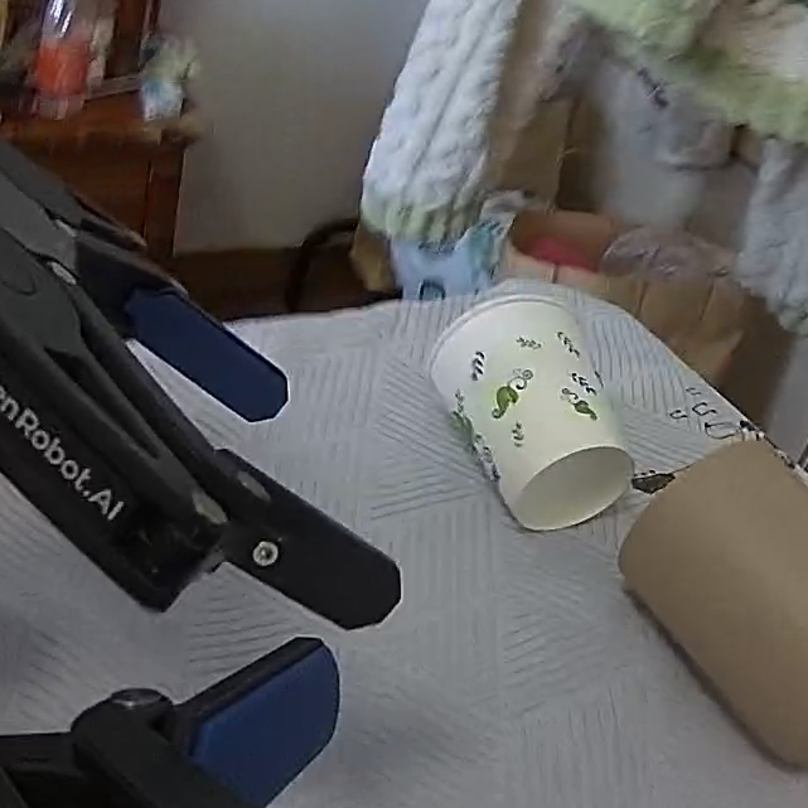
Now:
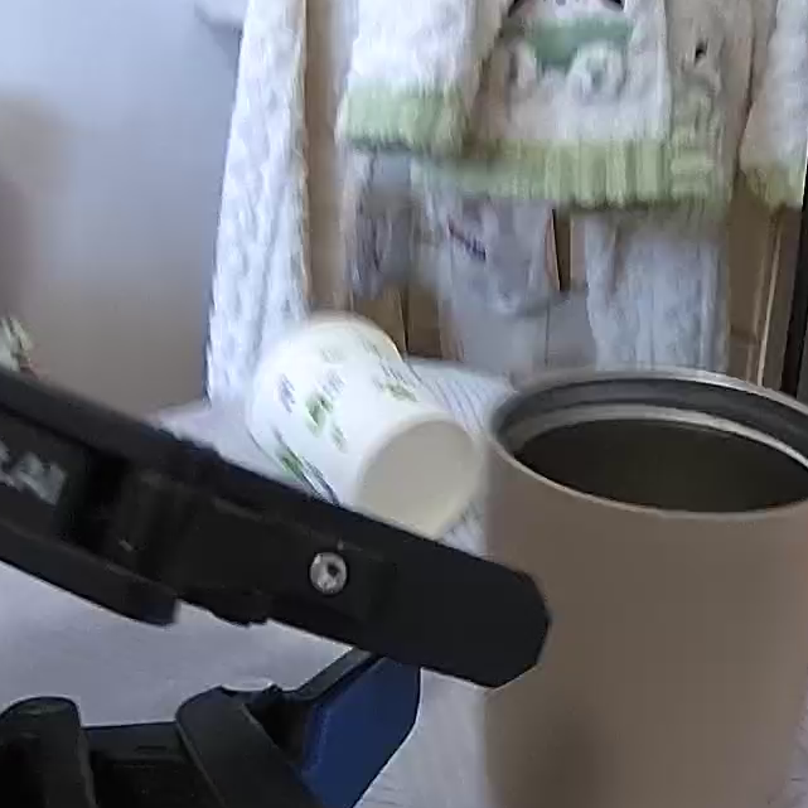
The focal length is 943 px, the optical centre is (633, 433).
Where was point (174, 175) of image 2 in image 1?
out of view
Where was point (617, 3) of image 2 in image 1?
out of view
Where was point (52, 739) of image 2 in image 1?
on the gripper
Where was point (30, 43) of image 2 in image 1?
out of view
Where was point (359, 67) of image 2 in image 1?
out of view
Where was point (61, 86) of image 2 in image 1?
out of view
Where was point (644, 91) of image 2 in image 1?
out of view
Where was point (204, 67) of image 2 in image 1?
out of view
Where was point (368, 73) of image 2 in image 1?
out of view
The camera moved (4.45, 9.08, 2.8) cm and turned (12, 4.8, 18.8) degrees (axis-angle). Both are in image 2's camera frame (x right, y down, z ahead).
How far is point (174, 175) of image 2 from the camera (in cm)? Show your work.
Same point in image 1: out of view, so can't triangulate
Depth by eye ≈ 132.0 cm
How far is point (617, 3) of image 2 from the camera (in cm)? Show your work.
Same point in image 1: out of view, so can't triangulate
Depth by eye ≈ 71.9 cm
